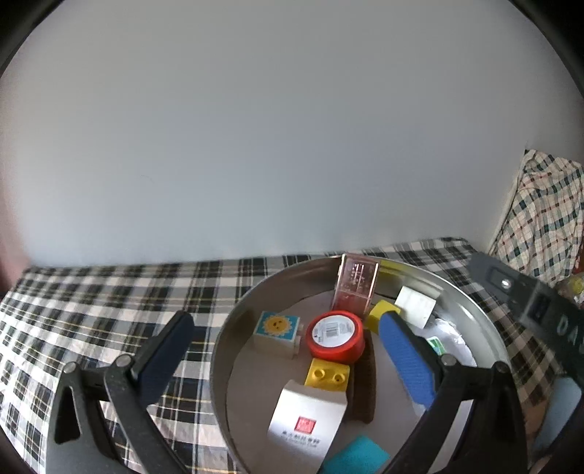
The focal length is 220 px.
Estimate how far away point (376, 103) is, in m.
0.258
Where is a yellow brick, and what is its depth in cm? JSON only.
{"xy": [327, 376], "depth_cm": 15.0}
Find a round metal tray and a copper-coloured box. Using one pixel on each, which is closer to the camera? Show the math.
Round metal tray: at (234, 321), depth ≈ 18.4 cm
Copper-coloured box: at (356, 288), depth ≈ 23.7 cm
Compare the depths: 18.4 < 23.7
Closer to the camera: round metal tray
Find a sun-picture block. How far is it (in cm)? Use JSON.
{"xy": [277, 328], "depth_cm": 20.6}
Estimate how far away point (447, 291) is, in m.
0.207
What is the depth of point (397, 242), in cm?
40.2
